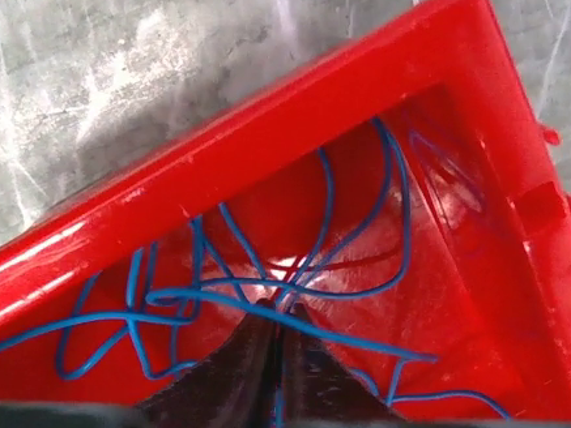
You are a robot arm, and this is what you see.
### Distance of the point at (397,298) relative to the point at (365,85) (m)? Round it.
Measured point to point, the point at (365,85) and the point at (397,298) are 0.11 m apart.

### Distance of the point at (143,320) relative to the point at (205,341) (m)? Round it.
Measured point to point, the point at (205,341) and the point at (143,320) are 0.02 m apart.

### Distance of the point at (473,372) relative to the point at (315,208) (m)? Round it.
Measured point to point, the point at (315,208) and the point at (473,372) are 0.08 m apart.

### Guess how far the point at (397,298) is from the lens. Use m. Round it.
The depth of the point at (397,298) is 0.18 m.

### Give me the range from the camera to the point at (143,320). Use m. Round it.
The camera's distance to the point at (143,320) comes out to 0.17 m.

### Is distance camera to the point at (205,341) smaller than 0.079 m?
no

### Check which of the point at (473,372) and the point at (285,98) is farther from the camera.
When the point at (473,372) and the point at (285,98) are compared by camera distance, the farther is the point at (473,372).

